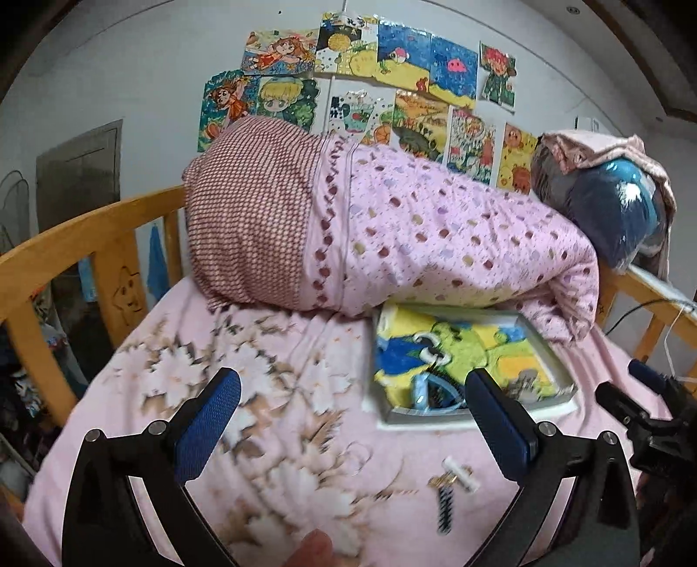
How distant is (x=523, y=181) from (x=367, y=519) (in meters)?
1.562

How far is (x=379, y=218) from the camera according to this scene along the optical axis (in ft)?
1.451

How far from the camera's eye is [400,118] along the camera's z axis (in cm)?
94.6

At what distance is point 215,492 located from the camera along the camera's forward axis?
0.182m

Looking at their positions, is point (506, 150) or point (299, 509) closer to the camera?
point (299, 509)

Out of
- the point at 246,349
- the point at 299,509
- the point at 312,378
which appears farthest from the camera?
the point at 246,349

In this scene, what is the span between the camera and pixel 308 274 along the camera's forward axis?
0.424m

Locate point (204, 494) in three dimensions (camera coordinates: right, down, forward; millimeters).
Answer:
(-140, 193, 176)

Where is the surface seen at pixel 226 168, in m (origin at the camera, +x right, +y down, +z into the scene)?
(-0.236, -0.240, 0.431)

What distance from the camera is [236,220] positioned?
405mm

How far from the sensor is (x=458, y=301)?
0.462m

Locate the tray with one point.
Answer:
(562,374)

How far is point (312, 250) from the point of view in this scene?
421 mm

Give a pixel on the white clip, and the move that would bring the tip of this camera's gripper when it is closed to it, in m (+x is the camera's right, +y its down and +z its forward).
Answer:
[460, 473], offset (0.128, 0.171, 0.109)

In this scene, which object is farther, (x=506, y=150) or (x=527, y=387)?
(x=506, y=150)

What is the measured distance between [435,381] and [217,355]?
0.301 m

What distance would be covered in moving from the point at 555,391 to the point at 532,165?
0.826 meters

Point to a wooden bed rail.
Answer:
[87, 244]

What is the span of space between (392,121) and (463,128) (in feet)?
1.149

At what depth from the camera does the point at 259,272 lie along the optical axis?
16.97 inches

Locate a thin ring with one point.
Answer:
(360, 461)
